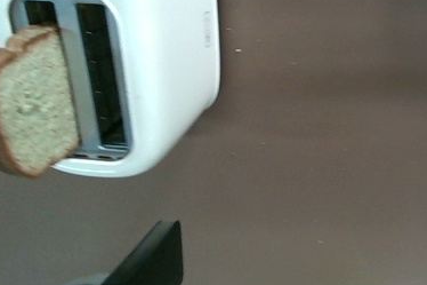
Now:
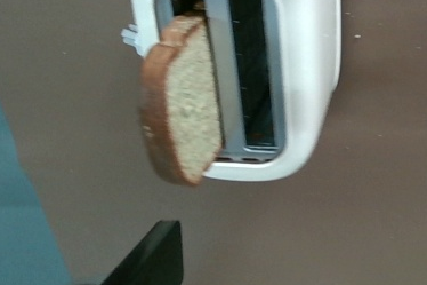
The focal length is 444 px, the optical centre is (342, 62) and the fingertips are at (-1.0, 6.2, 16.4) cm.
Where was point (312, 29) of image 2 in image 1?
[152, 42]
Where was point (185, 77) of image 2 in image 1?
[25, 79]
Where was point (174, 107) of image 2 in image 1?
[6, 105]
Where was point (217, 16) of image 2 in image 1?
[68, 27]
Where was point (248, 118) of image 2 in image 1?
[106, 120]
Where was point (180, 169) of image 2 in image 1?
[14, 161]
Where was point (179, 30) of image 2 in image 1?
[23, 38]
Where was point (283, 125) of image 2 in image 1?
[130, 126]
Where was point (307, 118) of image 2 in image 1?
[152, 121]
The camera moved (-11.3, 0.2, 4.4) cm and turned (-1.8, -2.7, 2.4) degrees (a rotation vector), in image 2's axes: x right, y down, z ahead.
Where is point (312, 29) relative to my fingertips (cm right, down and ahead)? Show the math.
Same point in image 1: (152, 42)
Lens distortion: small
Without the rotation = (152, 42) rotated by (1.8, 2.7, -2.4) degrees = (175, 36)
Shift in x = 175 - 312 = -137 px
Pixels from centre = 175 - 342 = -167 px
Depth = (focal length * move right - pixels from centre * move ahead) / shift = (444 * (-11.3) - (-167) * 4.4) / (-137) = (-5017.2 - (-734.8)) / (-137) = -4282.4 / (-137) = 31.3 cm
Right of the camera = (x - centre x) * depth / focal length = (312 - 342) * 31.3 / 444 = -2.1 cm
Down from the camera = (y - centre y) * depth / focal length = (29 - 62) * 31.3 / 444 = -2.3 cm
From the fingertips = (right, down, depth) - fingertips = (-2.1, -2.3, 31.3) - (-1.0, 6.2, 16.4) = (-1.1, -8.5, 14.9) cm
Between the fingers? no
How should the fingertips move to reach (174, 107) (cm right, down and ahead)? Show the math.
Same point in image 1: (6, 105)
Lens distortion: small
Without the rotation = (6, 105) rotated by (1.8, 2.7, -2.4) degrees = (40, 103)
Shift in x = 40 - 174 = -134 px
Pixels from centre = 40 - 342 = -302 px
Depth = (focal length * move right - pixels from centre * move ahead) / shift = (444 * (-11.3) - (-302) * 4.4) / (-134) = (-5017.2 - (-1328.8)) / (-134) = -3688.4 / (-134) = 27.5 cm
Right of the camera = (x - centre x) * depth / focal length = (174 - 342) * 27.5 / 444 = -10.4 cm
Down from the camera = (y - centre y) * depth / focal length = (107 - 62) * 27.5 / 444 = 2.8 cm
From the fingertips = (right, down, depth) - fingertips = (-10.4, 2.8, 27.5) - (-1.0, 6.2, 16.4) = (-9.4, -3.4, 11.1) cm
Between the fingers? no
